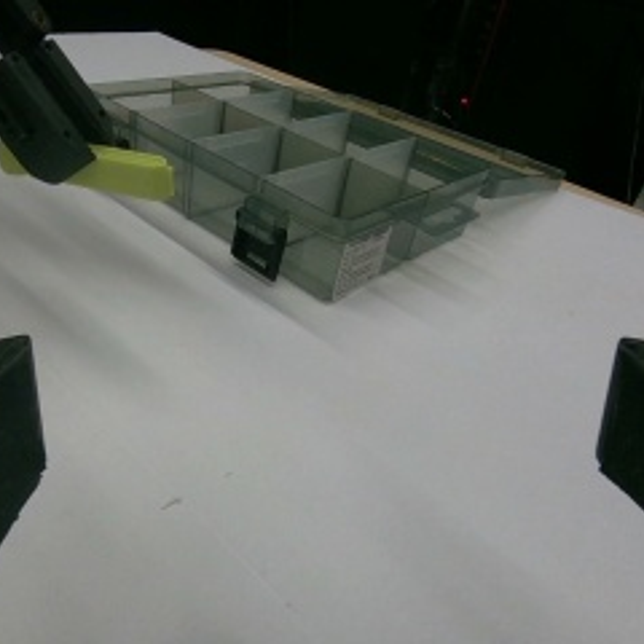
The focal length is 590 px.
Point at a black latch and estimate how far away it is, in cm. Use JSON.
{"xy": [261, 245], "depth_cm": 25.6}
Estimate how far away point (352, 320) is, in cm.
24.8
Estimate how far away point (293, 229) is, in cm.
24.8
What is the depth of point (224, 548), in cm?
15.3
